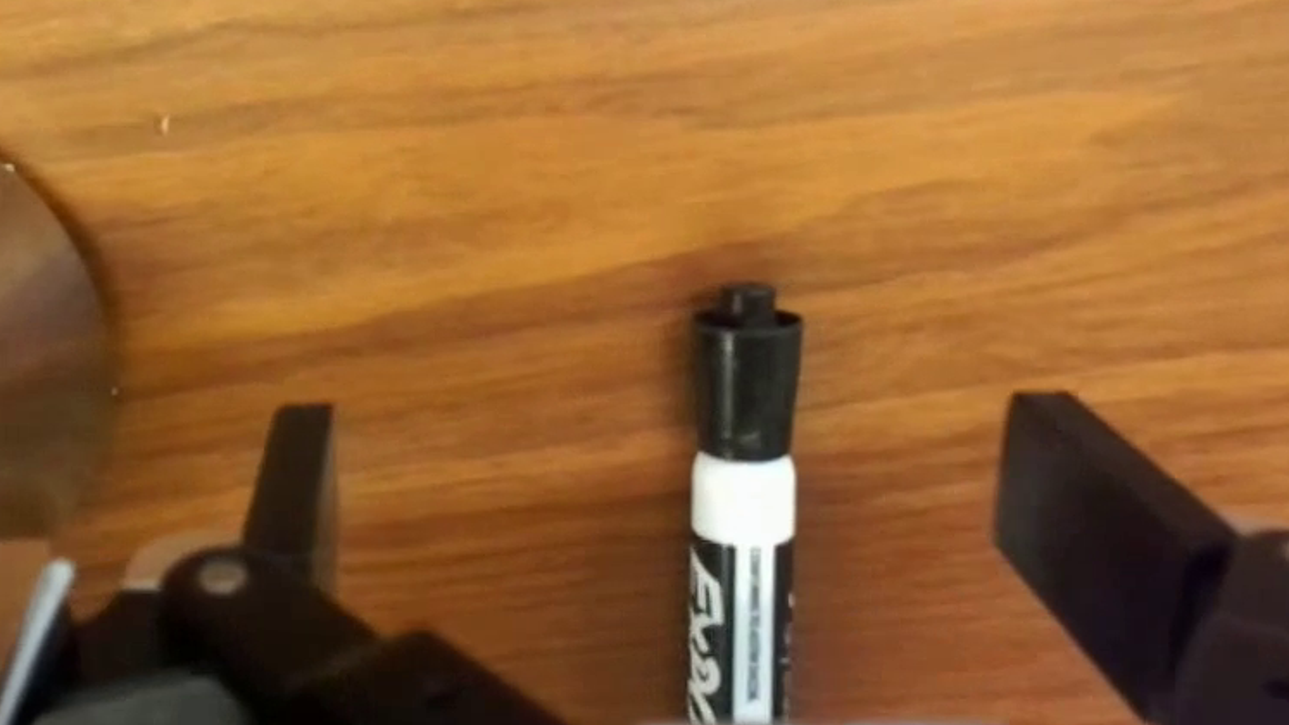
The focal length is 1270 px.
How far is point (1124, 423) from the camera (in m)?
0.227
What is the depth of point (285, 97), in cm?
22.6
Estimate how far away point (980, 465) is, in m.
0.230
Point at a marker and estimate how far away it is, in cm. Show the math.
Position in the image: (744, 330)
Endpoints: (692, 503), (793, 505)
Span in pixels = √((793 - 692)² + (505 - 503)²) = 101 px
Physical span ≈ 1.7 cm
Distance = focal length × physical span / span in pixels = 1270 × 1.7 / 101 = 21.4 cm
